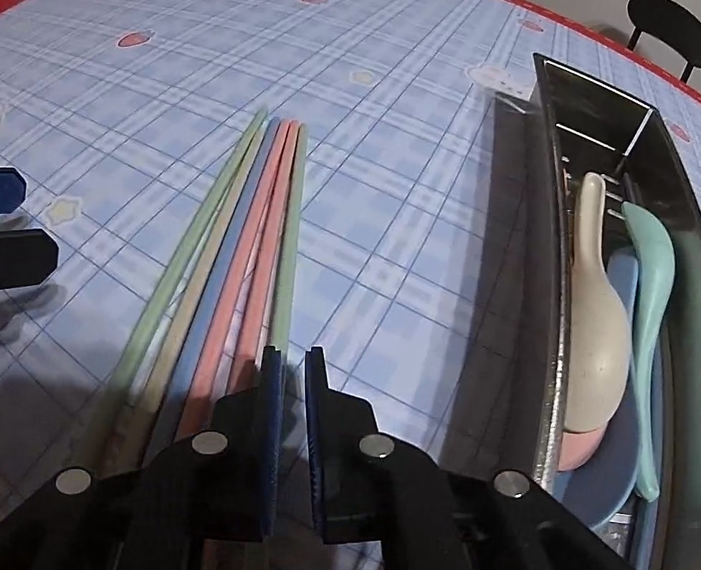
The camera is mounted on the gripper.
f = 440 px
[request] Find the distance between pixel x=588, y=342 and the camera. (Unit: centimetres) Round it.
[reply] 13
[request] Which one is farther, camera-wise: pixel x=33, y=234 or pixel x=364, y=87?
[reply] pixel x=364, y=87
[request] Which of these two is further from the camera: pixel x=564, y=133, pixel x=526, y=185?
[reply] pixel x=564, y=133
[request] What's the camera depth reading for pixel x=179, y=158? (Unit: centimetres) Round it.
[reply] 19
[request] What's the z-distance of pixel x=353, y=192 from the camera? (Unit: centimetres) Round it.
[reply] 20
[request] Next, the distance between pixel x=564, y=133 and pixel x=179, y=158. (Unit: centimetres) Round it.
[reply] 24
